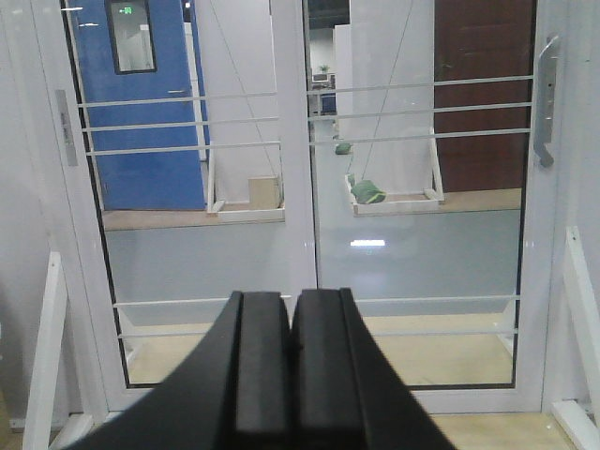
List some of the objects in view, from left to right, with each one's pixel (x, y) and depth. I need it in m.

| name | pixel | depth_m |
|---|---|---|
| blue door | [132, 50] | 1.260 |
| white framed glass door | [252, 115] | 1.278 |
| cardboard box | [264, 192] | 1.328 |
| green bag | [342, 148] | 1.276 |
| green bag | [365, 192] | 1.305 |
| white framed glass door | [427, 175] | 1.280 |
| dark brown door | [474, 38] | 1.182 |

